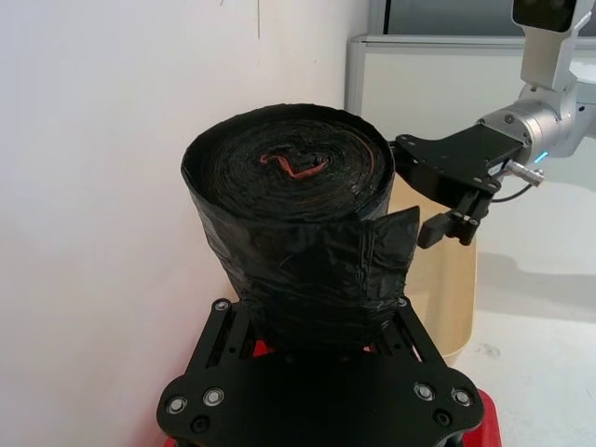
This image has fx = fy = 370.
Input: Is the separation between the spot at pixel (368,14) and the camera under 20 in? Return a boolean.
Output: false
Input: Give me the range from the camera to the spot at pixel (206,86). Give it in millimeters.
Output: 352 mm
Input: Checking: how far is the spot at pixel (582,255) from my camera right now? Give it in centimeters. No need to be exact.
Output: 59 cm
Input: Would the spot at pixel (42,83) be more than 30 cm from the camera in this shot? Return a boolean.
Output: false
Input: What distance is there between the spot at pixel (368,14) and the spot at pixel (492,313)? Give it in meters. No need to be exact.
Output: 1.14 m
